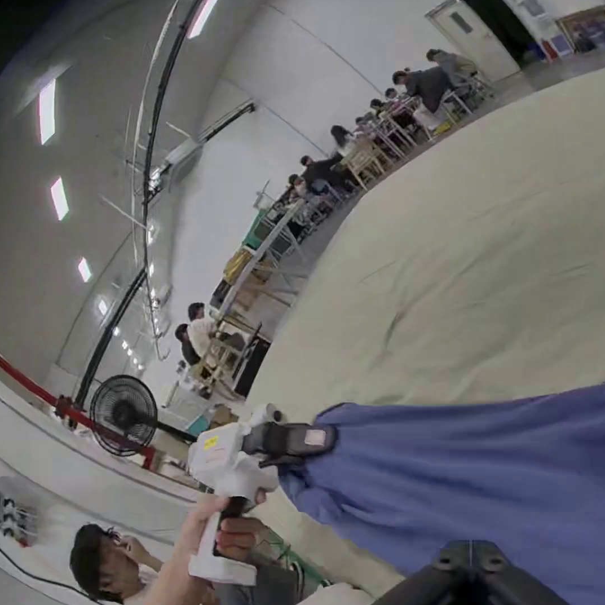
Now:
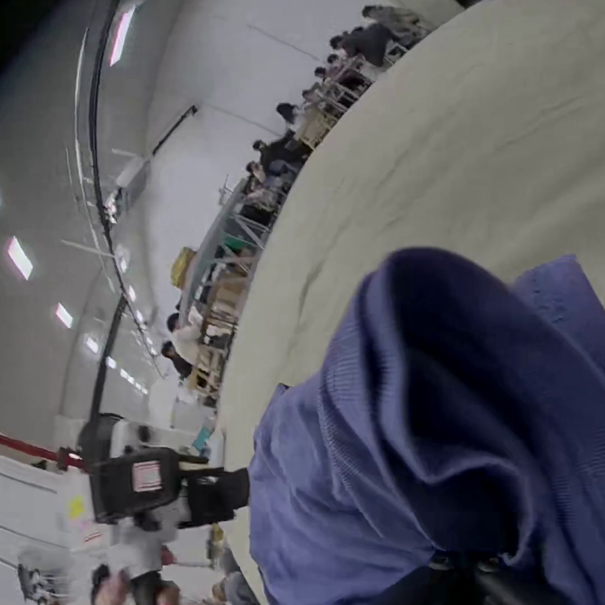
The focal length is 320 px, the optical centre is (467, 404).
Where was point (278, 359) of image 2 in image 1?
[353, 371]
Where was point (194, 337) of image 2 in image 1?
[209, 329]
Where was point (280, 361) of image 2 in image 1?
[356, 372]
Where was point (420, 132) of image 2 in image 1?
[491, 241]
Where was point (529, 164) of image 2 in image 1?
[557, 302]
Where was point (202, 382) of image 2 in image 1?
[206, 374]
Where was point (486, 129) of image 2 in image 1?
[537, 265]
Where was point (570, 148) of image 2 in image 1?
[578, 298]
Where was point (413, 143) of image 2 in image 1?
[486, 248]
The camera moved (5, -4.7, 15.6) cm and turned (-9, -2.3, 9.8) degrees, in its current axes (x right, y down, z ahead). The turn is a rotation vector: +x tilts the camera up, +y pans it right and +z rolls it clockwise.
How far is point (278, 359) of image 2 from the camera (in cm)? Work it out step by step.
Match in image 1: (353, 371)
Lens distortion: too large to triangulate
Estimated depth ≈ 34.8 cm
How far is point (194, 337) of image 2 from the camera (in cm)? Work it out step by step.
Match in image 1: (209, 329)
Lens distortion: too large to triangulate
Estimated depth ≈ 283.2 cm
